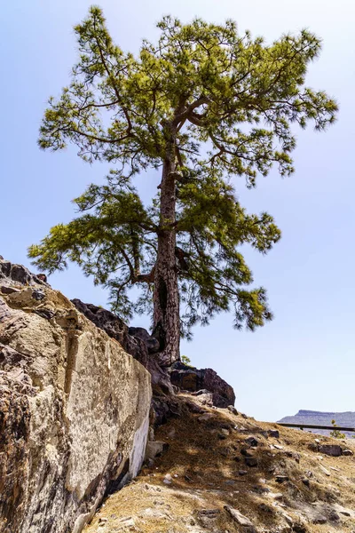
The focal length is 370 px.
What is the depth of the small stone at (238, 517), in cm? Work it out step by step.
Edges: (225, 505), (251, 527)
Physical size: about 26.4 cm
Size in pixels = sqrt((251 - 225)^2 + (527 - 505)^2) = 34 px
Depth = focal length * physical size / size in pixels = 370 * 26.4 / 34 = 287.3 cm
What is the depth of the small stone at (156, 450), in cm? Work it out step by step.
Edges: (146, 449), (167, 449)
Physical size: about 24.1 cm
Size in pixels = 167 - 146 = 21 px
Depth = focal length * physical size / size in pixels = 370 * 24.1 / 21 = 424.6 cm
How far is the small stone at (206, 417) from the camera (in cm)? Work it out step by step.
Edges: (198, 421), (212, 413)
Physical size: about 24.3 cm
Size in pixels = sqrt((212 - 198)^2 + (421 - 413)^2) = 16 px
Depth = focal length * physical size / size in pixels = 370 * 24.3 / 16 = 561.9 cm
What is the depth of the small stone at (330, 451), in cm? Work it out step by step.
Edges: (317, 449), (342, 451)
Physical size: about 39.2 cm
Size in pixels = sqrt((342 - 317)^2 + (451 - 449)^2) = 25 px
Depth = focal length * physical size / size in pixels = 370 * 39.2 / 25 = 580.2 cm
